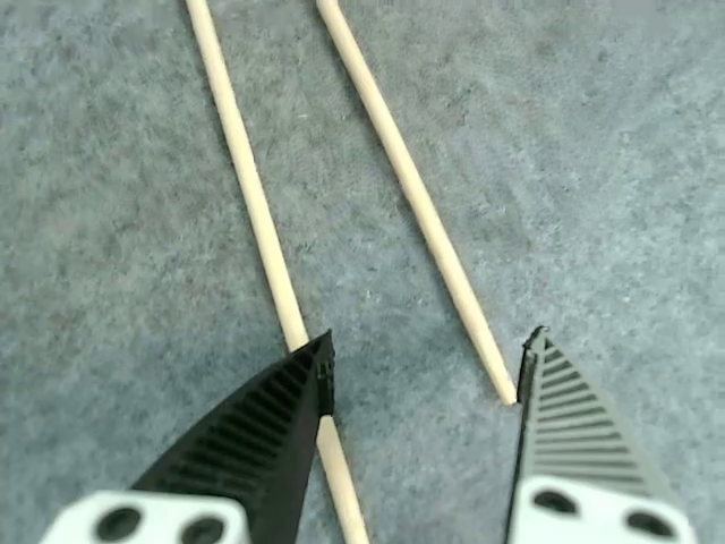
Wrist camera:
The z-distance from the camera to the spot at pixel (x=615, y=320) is 152 mm.
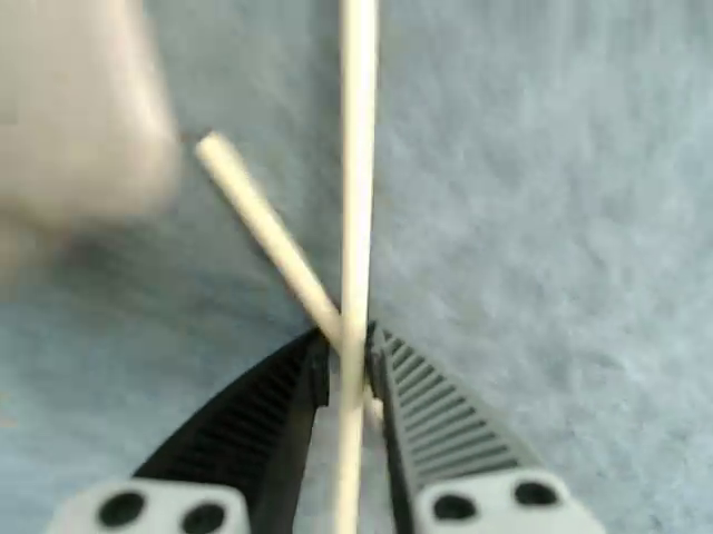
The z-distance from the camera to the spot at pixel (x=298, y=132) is 107 mm.
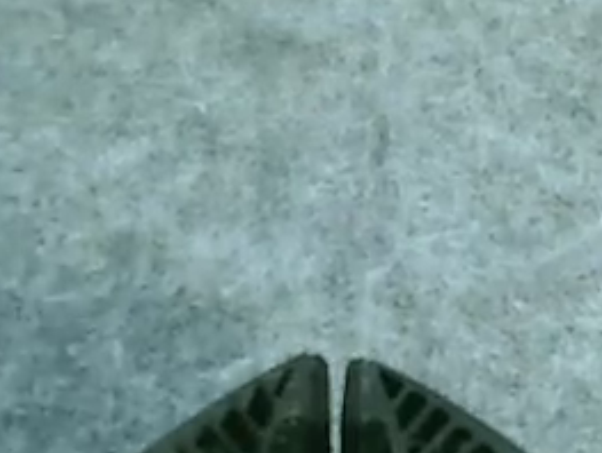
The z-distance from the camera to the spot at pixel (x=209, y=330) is 176 mm.
